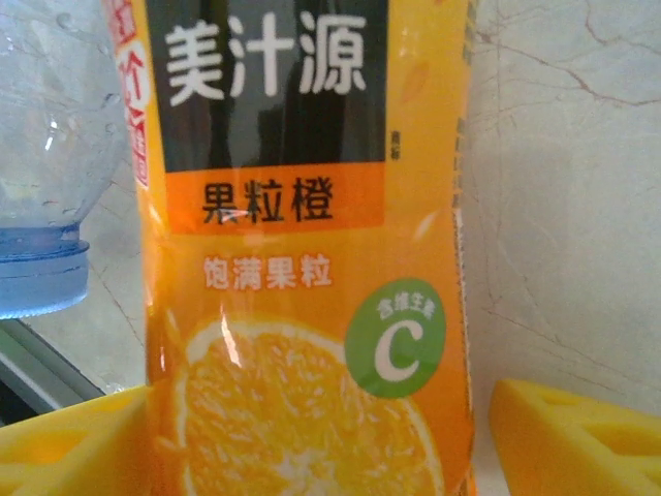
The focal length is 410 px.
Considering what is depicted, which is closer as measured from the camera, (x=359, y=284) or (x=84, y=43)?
(x=359, y=284)

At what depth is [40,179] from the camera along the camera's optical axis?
9.9cm

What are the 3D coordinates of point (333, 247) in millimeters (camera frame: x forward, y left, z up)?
(53, -1, 0)

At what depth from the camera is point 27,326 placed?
0.524ft

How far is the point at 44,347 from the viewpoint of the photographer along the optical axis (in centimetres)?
15.7

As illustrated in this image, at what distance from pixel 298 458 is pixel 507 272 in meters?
0.064

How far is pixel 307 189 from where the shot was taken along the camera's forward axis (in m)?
0.052

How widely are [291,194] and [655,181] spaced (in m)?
0.077

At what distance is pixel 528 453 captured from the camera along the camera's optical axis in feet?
0.253

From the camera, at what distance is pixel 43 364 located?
0.158 metres

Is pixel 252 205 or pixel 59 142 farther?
pixel 59 142

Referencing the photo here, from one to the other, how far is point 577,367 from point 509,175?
0.046 meters

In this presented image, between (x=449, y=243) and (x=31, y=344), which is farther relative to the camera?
(x=31, y=344)

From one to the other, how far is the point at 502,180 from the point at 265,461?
0.075m

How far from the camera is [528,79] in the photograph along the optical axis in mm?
87

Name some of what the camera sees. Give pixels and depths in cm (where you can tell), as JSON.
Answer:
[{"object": "clear blue-capped bottle", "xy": [46, 146]}, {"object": "orange juice bottle", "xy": [310, 258], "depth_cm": 5.3}]

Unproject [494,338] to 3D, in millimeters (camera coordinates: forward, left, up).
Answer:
(96, -40, -21)

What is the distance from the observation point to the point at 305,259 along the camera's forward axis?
0.053 metres
